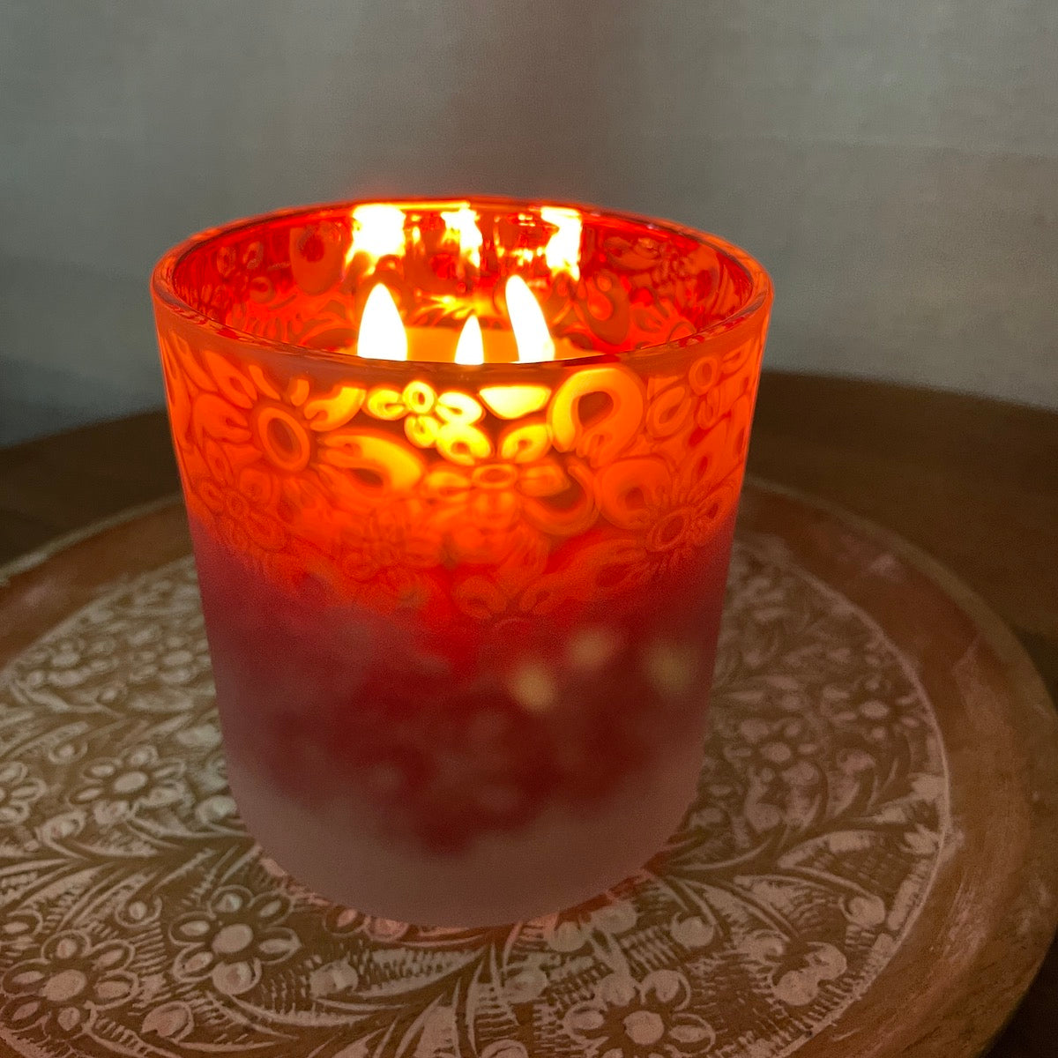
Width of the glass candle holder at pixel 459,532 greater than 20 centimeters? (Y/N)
N
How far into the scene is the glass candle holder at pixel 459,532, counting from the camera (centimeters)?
25.0 centimeters
